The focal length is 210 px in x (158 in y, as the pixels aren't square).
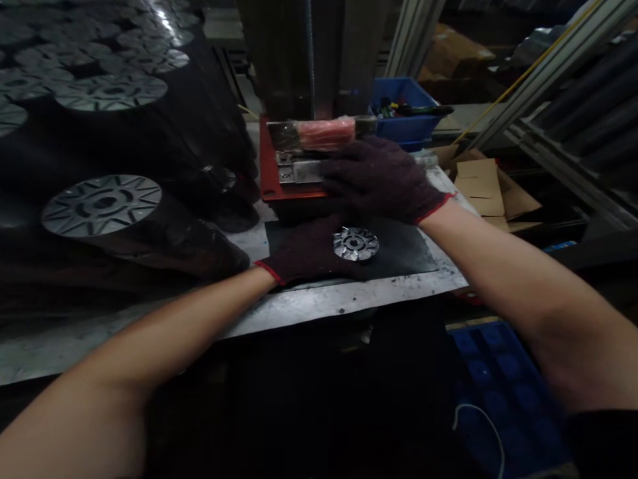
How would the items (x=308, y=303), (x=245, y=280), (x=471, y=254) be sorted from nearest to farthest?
1. (x=471, y=254)
2. (x=245, y=280)
3. (x=308, y=303)

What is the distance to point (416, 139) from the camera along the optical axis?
402 mm

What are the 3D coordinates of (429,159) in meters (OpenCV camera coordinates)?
(0.229, -0.217, 0.412)

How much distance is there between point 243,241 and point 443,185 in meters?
0.43

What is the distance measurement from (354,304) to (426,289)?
119 mm

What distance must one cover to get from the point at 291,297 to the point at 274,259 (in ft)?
0.29

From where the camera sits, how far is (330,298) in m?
0.31

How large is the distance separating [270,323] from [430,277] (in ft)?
0.85

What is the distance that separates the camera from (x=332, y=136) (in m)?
0.25

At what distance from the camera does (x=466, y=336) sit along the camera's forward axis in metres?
0.78

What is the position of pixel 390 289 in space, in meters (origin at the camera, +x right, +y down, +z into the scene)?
(0.112, 0.104, 0.316)

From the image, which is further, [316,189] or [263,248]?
[263,248]

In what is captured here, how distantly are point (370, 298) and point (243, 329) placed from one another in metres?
0.19

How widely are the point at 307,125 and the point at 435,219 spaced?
0.668ft

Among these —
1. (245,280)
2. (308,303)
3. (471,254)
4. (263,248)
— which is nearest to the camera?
(471,254)

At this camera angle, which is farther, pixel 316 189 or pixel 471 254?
pixel 316 189

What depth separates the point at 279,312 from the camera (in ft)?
1.00

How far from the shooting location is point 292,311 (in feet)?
1.01

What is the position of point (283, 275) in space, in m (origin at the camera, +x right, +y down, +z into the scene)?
(-0.046, 0.064, 0.280)

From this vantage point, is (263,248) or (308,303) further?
(263,248)

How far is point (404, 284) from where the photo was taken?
1.049 ft

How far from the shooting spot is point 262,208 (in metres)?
0.41

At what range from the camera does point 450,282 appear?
0.32 meters
